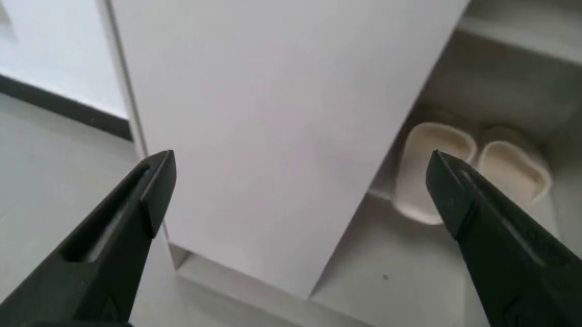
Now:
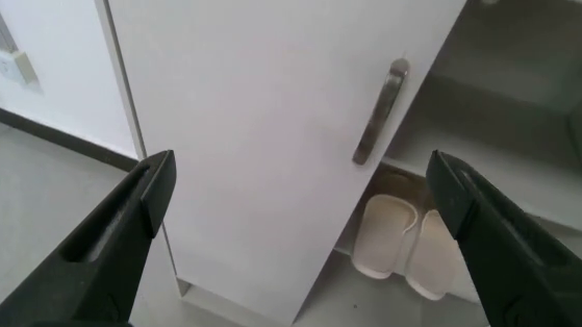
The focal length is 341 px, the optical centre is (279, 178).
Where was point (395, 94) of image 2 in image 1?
out of view
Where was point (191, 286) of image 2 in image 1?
[188, 256]
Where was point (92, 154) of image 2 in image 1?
[75, 116]
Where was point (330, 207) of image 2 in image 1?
[386, 83]
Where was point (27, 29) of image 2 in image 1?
out of view
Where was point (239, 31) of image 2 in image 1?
out of view
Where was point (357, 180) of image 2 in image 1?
[438, 17]
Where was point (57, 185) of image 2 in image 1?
[35, 149]
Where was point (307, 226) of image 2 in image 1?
[347, 127]
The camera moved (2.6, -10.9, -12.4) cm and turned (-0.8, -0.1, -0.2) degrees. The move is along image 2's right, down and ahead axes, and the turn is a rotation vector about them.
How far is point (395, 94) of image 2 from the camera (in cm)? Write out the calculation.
Same point in image 1: out of view, so can't triangulate
Estimated depth ≈ 25.2 cm
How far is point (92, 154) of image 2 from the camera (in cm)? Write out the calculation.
Same point in image 1: (75, 116)
Lens distortion: small
Without the rotation = (75, 116) rotated by (0.8, 0.1, 0.2) degrees = (75, 110)
Parallax in y = 110 - 154 = -44 px
Pixels from centre = 110 - 178 = -68 px
Depth = (focal length × move down - pixels from centre × move ahead) / parallax = (341 × (-10.9) - (-68) × (-12.4)) / (-44) = (-3716.9 - 843.2) / (-44) = -4560.1 / (-44) = 103.6 cm
